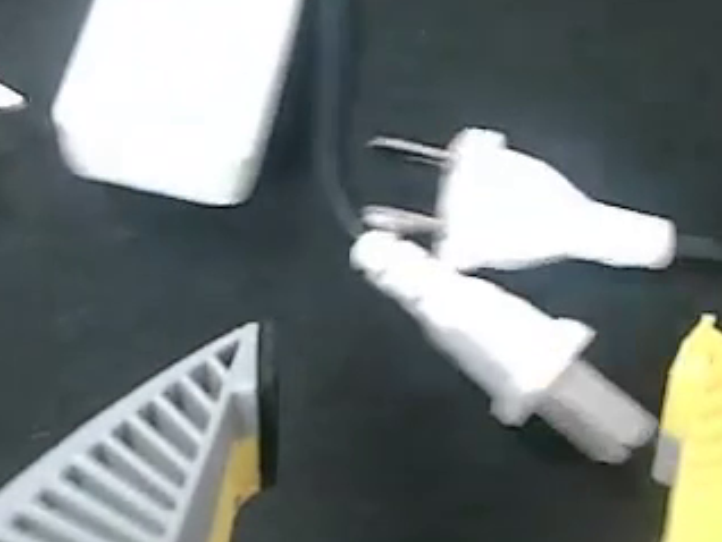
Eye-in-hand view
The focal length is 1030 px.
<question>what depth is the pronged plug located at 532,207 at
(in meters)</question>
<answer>I'd say 0.175 m.</answer>
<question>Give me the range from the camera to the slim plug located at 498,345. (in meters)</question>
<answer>I'd estimate 0.162 m.</answer>
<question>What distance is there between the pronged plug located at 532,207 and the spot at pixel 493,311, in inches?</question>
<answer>It's about 0.8 in.</answer>
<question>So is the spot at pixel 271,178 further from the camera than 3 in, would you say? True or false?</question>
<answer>True</answer>
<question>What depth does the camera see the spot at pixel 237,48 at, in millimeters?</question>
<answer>Somewhere near 163 mm.</answer>
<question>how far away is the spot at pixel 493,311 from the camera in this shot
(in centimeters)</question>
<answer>About 16.5 cm from the camera.</answer>
